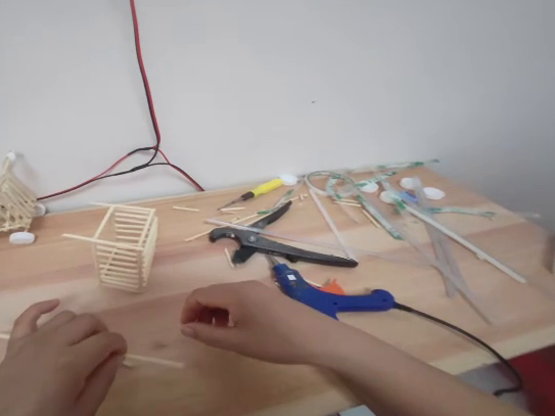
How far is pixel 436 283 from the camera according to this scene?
50.8 cm

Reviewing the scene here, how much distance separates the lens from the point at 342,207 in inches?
23.43

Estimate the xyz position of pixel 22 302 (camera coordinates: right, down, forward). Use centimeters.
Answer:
(-29.7, 15.4, 32.9)

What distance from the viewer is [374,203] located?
617 millimetres

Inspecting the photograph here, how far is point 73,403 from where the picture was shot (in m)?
0.21

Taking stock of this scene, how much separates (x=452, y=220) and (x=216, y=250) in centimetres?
38.9

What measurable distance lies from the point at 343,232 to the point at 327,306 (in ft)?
0.58

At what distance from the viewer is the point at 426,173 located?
2.401 ft

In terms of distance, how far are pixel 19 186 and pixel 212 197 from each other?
299 millimetres

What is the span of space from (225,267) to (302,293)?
3.90 inches

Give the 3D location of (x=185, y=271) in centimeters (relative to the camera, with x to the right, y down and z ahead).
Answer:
(-12.1, 11.2, 42.3)

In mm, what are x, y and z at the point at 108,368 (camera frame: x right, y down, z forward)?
(-132, 169, 245)

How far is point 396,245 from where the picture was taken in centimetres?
55.1

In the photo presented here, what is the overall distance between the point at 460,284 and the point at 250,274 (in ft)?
0.86

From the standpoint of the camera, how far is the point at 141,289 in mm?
379

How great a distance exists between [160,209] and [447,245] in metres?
0.42

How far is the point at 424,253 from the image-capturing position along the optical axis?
55.0 centimetres

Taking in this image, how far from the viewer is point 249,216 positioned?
524 mm
